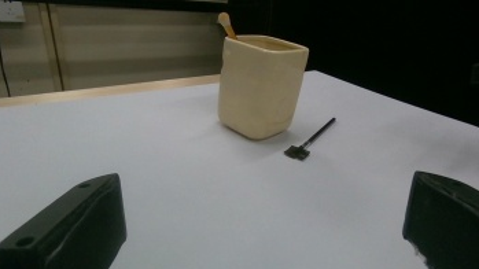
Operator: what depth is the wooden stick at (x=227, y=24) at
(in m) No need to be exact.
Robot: Approximately 0.34 m
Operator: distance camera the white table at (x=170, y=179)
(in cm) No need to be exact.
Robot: Approximately 29 cm
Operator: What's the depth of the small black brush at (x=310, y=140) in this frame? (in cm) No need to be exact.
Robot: Approximately 39 cm
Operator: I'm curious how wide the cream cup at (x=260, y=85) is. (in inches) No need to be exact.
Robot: Approximately 4 in
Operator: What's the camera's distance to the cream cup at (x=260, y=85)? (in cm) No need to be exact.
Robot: Approximately 33 cm
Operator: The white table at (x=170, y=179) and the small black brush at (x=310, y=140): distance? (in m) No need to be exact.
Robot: Approximately 0.20 m
